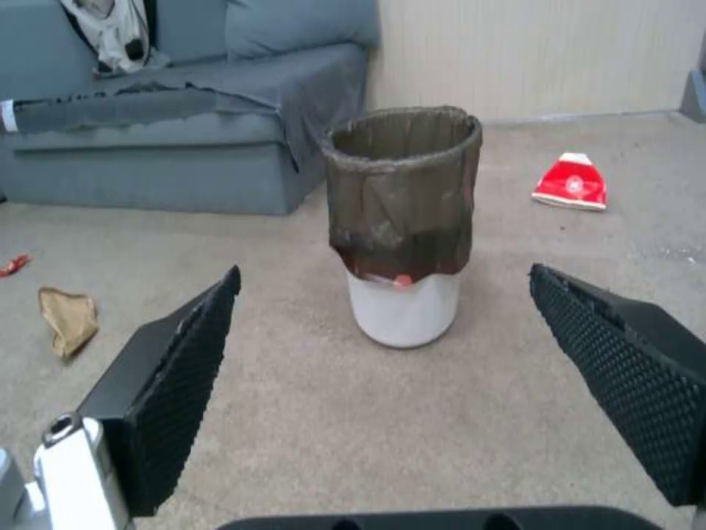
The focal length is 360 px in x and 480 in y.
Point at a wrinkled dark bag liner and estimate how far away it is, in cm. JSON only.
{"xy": [401, 164], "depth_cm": 41.6}
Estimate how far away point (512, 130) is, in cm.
132.3
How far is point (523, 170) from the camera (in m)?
1.036
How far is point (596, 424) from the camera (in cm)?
43.2
